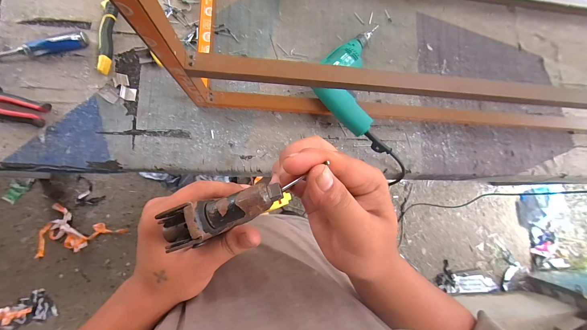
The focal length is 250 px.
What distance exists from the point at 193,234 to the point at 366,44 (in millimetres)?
536

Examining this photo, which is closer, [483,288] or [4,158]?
[4,158]

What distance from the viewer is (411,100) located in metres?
0.56

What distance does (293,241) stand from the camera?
30.7cm

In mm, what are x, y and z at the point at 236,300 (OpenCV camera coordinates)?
(-48, 115, 217)

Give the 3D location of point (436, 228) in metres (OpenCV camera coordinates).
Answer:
(0.795, 0.351, 1.414)

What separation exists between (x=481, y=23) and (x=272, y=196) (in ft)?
2.33

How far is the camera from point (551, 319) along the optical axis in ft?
3.86

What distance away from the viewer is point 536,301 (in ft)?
4.15

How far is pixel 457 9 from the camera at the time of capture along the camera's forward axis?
0.59 metres

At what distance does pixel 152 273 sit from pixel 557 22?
940mm

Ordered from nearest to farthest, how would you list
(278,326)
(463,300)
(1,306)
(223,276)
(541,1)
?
(278,326), (223,276), (541,1), (1,306), (463,300)

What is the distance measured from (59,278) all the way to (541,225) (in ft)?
8.55

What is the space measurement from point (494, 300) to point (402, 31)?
59.59 inches

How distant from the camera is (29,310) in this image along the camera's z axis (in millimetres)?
1089

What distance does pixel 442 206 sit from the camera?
1.43 m

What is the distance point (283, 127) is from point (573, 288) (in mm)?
1702

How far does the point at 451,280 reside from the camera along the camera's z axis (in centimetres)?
138.9

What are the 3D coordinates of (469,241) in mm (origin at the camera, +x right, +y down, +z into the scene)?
(1002, 436, 1452)

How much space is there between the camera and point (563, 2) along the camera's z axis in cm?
58.8

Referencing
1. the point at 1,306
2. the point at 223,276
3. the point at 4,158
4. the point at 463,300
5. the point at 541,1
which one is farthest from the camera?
the point at 463,300

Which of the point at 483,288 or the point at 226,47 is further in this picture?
the point at 483,288

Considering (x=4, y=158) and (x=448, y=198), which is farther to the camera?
(x=448, y=198)
